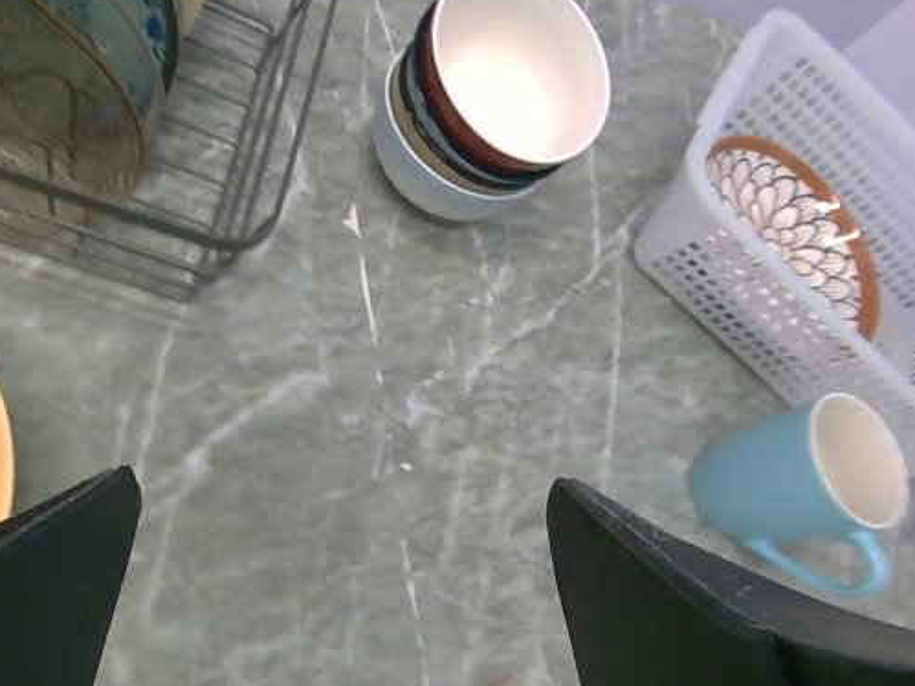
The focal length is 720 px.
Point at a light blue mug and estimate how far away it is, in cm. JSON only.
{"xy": [813, 472], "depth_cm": 40.7}
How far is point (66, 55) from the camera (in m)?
0.295
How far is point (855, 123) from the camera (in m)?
0.589
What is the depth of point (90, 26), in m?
0.293
